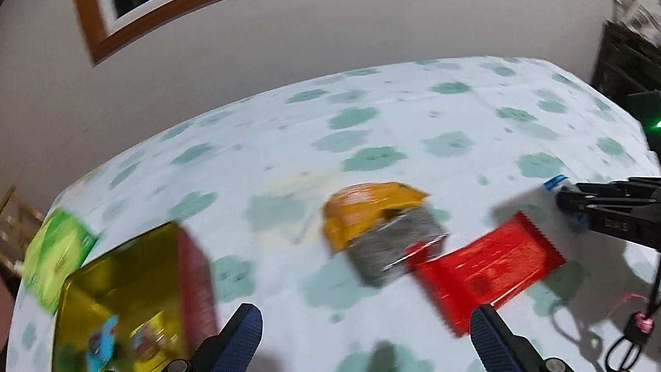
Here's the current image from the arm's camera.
In a top-to-bottom list of what's in the photo, would the red packet at [489, 271] be placed ahead of the orange packet at [367, 206]? Answer: No
If this image were rotated a full 360 degrees, on which side of the orange packet at [367, 206] would the red packet at [489, 271] be, left or right? Answer: Right
To crop this photo so the orange packet at [367, 206] is cut out but the red packet at [489, 271] stays in, which side should be trimmed: left or right? Answer: Left
If you counted objects on each side of the photo's vertical midline, which side's count, left or right, would leave out the gold tin tray at [191, 266]? Answer: Right
